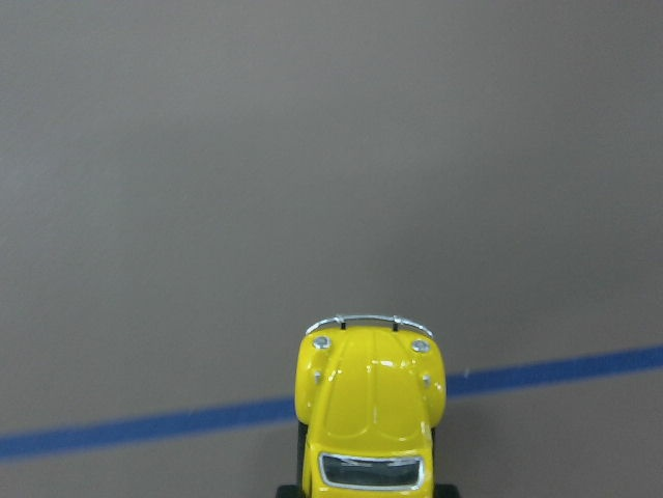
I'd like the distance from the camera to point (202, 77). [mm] 249
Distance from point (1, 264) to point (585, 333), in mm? 275
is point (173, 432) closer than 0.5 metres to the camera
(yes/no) Yes.
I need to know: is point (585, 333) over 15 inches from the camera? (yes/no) No.
